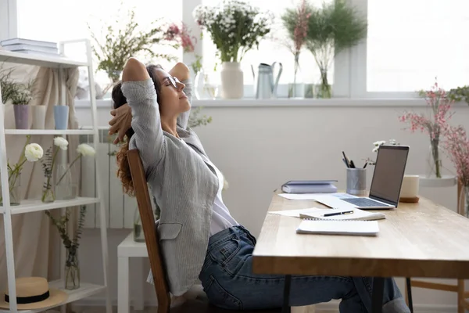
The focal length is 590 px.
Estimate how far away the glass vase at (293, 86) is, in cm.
328.3
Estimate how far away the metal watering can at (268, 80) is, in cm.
320.3
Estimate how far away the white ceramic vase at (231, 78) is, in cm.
318.8
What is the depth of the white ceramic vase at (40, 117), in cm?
271.1
